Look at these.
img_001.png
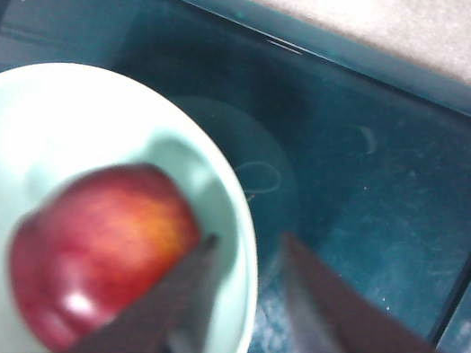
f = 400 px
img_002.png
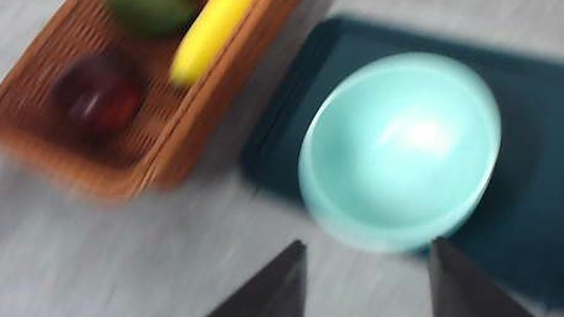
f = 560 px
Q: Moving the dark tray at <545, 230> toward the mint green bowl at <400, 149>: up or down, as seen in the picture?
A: up
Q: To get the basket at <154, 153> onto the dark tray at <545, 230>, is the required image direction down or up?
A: down
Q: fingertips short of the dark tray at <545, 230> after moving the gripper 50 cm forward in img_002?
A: No
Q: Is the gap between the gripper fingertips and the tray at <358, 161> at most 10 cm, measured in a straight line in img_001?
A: Yes
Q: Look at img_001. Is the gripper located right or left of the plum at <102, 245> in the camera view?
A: right
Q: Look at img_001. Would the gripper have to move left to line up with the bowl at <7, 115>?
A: Yes
